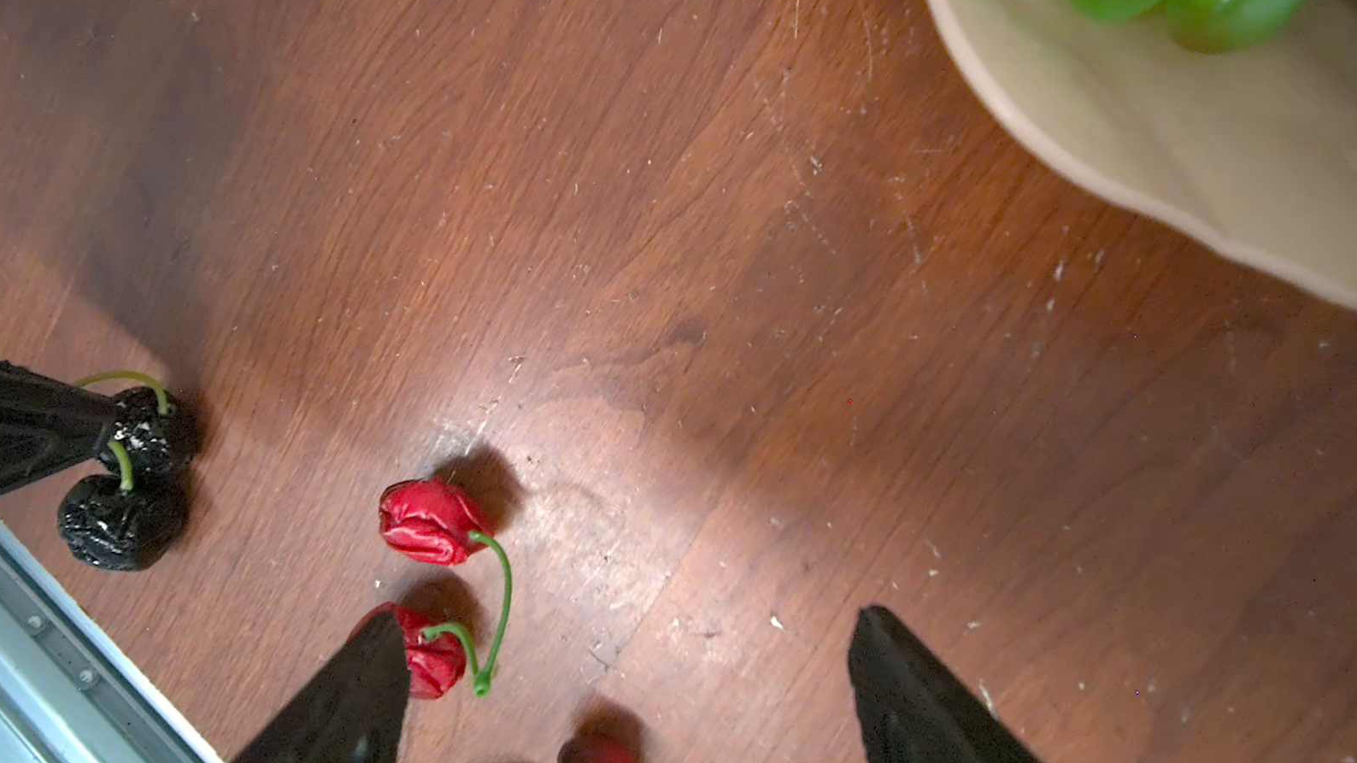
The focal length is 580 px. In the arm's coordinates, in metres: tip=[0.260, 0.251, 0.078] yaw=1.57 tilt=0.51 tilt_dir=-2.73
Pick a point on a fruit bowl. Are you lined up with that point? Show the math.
Fruit bowl: at (1172, 126)
Where the gripper would land: (678, 501)
Gap right in the picture ≈ 0.098 m
Gap up in the picture ≈ 0.083 m
Picture right, in the arm's axes = (cos(yaw), sin(yaw)) = (cos(1.57), sin(1.57)) = (0.001, 1.000)
Picture up, in the arm's axes = (-sin(yaw), cos(yaw)) = (-1.000, 0.001)
Move = gap right * picture right + gap up * picture up = 0.098 * (0.001, 1.000) + 0.083 * (-1.000, 0.001) = (-0.083, 0.098) m
Goal = tip + move = (0.260, 0.251) + (-0.083, 0.098) = (0.177, 0.349) m
Length of the move = sqrt((-0.083)^2 + 0.098^2) = 0.128 m
Lined up (within 0.02 m)? 0.128 >= 0.02, so no
